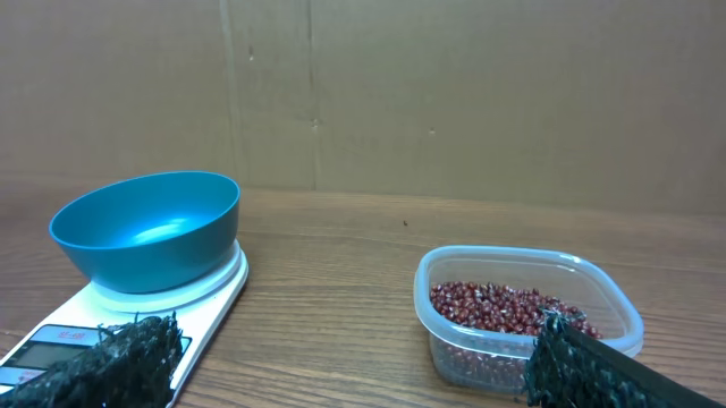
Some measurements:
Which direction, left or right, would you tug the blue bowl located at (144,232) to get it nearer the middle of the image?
Right
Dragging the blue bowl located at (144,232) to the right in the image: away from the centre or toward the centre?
Toward the centre
